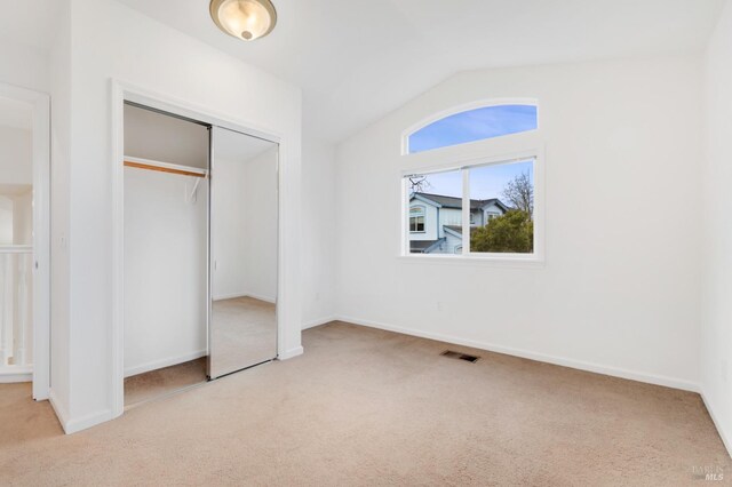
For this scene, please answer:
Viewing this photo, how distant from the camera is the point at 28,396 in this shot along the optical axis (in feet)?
8.69

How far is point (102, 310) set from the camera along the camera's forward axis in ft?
7.38

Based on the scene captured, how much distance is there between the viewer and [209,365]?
2918mm

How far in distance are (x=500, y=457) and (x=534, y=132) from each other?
9.47 ft

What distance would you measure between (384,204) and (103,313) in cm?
317

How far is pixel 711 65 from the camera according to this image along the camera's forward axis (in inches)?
97.2

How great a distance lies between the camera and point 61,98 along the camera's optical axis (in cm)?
236

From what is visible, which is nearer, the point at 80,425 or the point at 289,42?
the point at 80,425

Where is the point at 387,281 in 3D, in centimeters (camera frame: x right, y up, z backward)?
(28, -50, -457)

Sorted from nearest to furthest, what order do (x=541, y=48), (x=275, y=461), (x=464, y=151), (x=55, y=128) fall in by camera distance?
(x=275, y=461) → (x=55, y=128) → (x=541, y=48) → (x=464, y=151)

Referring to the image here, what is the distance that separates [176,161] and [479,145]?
302 centimetres

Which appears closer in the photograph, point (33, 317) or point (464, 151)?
point (33, 317)

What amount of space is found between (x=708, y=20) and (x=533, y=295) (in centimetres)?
238

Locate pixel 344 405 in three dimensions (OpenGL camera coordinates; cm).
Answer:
(-15, -116, -251)

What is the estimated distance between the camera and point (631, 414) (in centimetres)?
239

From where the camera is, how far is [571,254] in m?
3.25

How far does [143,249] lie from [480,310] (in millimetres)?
3323

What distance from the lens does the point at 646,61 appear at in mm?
2896

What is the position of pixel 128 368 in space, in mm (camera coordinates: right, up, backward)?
(-1983, -1046, -2926)

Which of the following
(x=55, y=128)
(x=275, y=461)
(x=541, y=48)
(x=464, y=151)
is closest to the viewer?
(x=275, y=461)

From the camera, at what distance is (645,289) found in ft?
9.58

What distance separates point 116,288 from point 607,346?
3.90 meters

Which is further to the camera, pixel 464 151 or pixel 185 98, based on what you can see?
pixel 464 151
